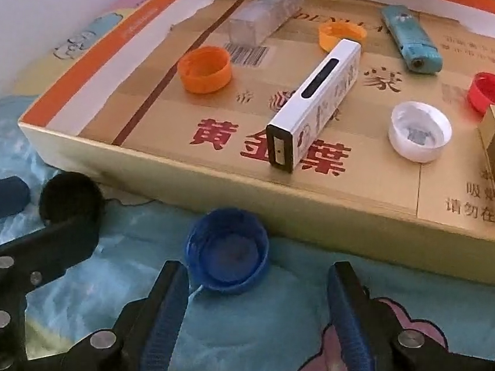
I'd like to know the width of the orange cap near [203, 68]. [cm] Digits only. 3.0
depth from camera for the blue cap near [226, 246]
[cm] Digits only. 13.2
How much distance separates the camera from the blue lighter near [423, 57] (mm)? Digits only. 189
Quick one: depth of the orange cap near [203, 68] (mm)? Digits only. 202
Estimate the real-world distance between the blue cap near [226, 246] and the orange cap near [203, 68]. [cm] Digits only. 11.5
